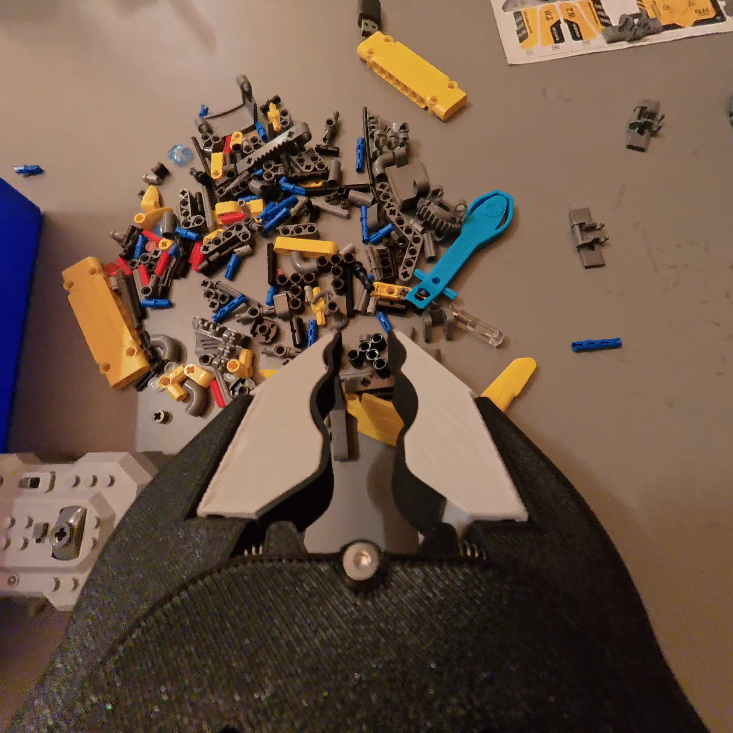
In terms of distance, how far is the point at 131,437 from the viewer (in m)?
0.174

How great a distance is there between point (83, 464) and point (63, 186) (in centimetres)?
21.2

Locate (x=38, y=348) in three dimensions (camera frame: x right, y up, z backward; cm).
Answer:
(-20.5, 1.1, -19.2)

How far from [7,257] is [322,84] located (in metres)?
0.238

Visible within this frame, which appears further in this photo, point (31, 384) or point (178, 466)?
point (31, 384)

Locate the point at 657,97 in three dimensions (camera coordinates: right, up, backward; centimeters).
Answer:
(19.1, 17.6, -20.1)

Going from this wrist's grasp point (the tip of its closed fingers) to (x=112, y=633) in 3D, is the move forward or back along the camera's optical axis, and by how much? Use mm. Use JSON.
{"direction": "back", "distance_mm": 106}

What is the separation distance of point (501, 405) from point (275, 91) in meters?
0.272

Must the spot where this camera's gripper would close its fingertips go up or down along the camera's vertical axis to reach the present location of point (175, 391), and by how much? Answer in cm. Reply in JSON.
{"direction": "down", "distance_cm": 2.9}

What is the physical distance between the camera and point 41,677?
146mm

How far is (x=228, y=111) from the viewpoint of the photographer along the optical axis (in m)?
0.224

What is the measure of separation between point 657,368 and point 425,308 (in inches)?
4.93

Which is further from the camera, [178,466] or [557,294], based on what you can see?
[557,294]

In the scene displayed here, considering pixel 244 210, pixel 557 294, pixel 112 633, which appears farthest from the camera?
pixel 244 210

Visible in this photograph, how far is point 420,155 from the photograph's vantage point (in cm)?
20.6

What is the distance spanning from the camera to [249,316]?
0.586 feet

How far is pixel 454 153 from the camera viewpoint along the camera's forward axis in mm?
204

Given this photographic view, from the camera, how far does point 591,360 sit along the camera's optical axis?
166mm

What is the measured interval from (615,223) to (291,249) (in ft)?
0.639

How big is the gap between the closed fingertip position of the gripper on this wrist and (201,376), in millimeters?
96

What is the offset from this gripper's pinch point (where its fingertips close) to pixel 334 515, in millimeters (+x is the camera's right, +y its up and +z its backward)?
(-17, -91, -5)

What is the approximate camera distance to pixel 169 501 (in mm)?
65

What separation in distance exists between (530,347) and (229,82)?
0.953 ft

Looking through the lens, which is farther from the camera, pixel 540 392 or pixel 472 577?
pixel 540 392

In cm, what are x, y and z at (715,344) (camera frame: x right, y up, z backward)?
(18.5, 1.2, -16.3)

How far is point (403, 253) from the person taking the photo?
0.184 m

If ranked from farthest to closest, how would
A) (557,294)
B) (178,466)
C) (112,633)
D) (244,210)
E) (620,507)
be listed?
1. (244,210)
2. (557,294)
3. (620,507)
4. (178,466)
5. (112,633)
